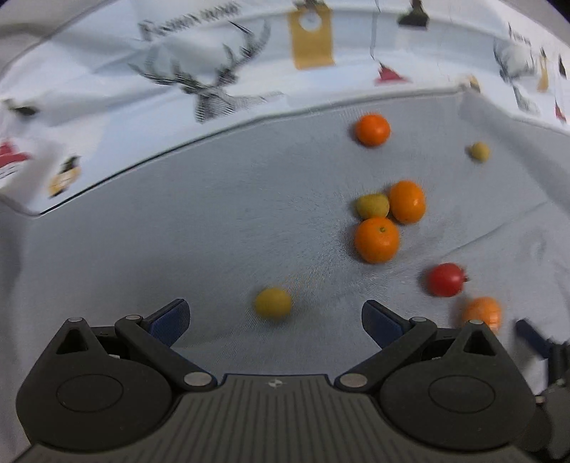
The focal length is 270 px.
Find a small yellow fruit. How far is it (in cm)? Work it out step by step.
Location: (273, 303)
Opposite edges: (253, 301), (291, 306)
Size in pixels = √((291 - 253)² + (306 - 301)²) = 38 px
Actual size ≈ 2.9 cm
Distance from the camera = focal length · actual size / size in pixels = 270 · 2.9 / 38 = 20.6 cm
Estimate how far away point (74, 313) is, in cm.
19.8
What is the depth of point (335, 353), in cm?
18.7
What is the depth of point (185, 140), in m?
0.276
